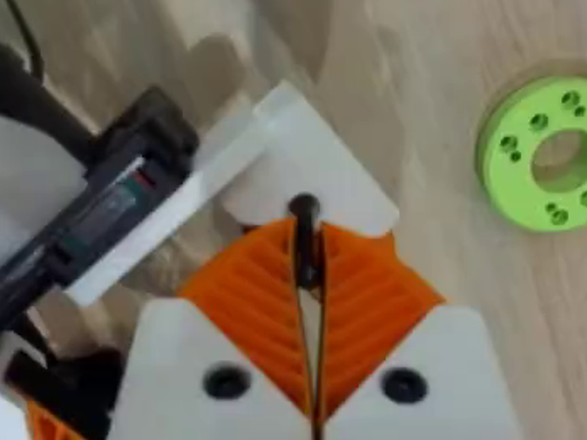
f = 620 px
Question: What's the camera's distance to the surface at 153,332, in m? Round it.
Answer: The depth is 0.13 m.

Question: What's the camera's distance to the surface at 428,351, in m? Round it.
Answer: The depth is 0.12 m.

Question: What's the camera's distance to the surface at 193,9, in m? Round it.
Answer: The depth is 0.31 m.

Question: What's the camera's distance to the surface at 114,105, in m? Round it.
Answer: The depth is 0.33 m.

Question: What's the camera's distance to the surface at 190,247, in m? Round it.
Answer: The depth is 0.37 m.

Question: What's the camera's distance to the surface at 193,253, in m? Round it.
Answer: The depth is 0.37 m.

